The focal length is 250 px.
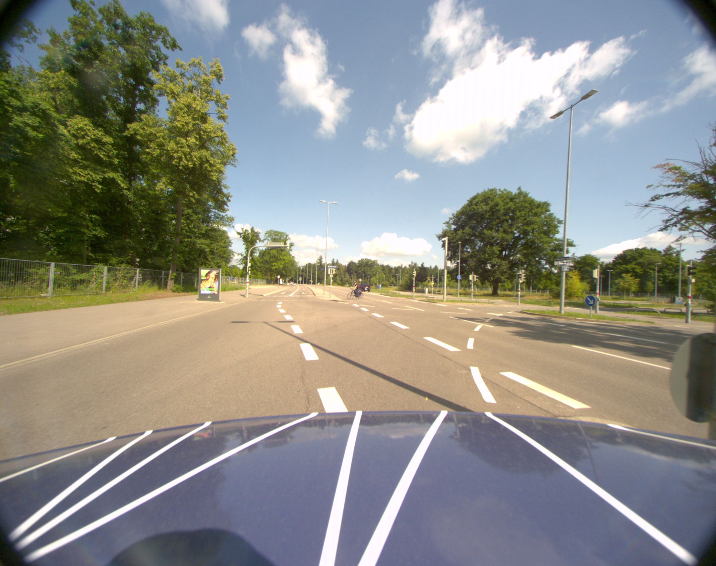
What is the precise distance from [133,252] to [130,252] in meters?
0.18

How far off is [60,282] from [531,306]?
36058mm

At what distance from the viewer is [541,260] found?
150 feet

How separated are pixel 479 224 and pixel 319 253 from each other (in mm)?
36391

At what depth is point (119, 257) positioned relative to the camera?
75.4 ft

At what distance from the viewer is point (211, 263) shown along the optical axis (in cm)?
3822

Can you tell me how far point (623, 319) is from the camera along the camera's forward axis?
15.2 meters

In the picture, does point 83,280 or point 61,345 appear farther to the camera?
point 83,280

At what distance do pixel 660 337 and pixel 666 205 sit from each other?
19.0 metres

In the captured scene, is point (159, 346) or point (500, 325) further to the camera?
point (500, 325)

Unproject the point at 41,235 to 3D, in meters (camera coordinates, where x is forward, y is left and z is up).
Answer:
(16.23, 20.55, 3.25)

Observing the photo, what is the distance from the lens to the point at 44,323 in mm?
8444

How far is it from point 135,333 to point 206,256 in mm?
34605

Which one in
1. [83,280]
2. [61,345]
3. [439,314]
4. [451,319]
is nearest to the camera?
[61,345]

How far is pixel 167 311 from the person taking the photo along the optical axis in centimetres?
1308

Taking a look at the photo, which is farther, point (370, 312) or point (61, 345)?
point (370, 312)

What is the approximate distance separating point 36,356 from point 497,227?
4759cm

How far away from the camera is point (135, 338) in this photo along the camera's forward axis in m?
7.30

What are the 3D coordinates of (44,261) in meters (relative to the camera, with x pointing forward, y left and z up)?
(14.74, 18.48, 1.42)

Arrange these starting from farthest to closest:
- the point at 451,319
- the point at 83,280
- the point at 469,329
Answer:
the point at 83,280 → the point at 451,319 → the point at 469,329

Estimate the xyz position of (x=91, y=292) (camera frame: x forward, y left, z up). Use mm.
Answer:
(15943, 16991, -411)

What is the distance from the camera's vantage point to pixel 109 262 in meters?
19.4

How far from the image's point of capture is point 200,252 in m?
36.9
